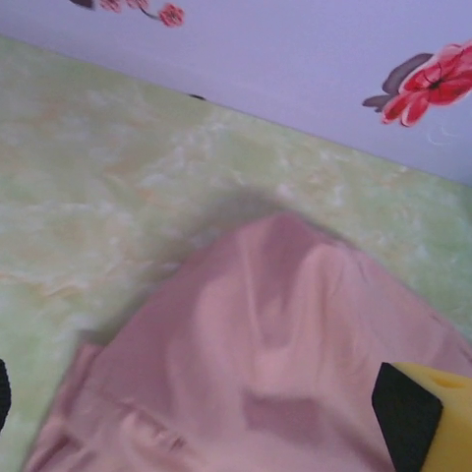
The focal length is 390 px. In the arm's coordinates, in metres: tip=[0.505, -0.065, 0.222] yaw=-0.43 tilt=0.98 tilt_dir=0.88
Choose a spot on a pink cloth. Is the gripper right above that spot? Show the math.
Pink cloth: pixel (242, 371)
Spot straight below the gripper: (88, 387)
Gap right in the image ≈ 0.091 m
Gap up in the image ≈ 0.011 m
Image right, in the arm's axes = (cos(yaw), sin(yaw)) = (cos(-0.43), sin(-0.43)) = (0.909, -0.417)
Image up, in the arm's axes = (-sin(yaw), cos(yaw)) = (0.417, 0.909)
Move = gap right * image right + gap up * image up = 0.091 * (0.909, -0.417) + 0.011 * (0.417, 0.909) = (0.087, -0.028) m
New position = tip + move = (0.505, -0.065) + (0.087, -0.028) = (0.592, -0.093) m
Distance to move = sqrt(0.087^2 + (-0.028)^2) = 0.091 m
Lined up (within 0.02 m)? 0.091 >= 0.02, so no
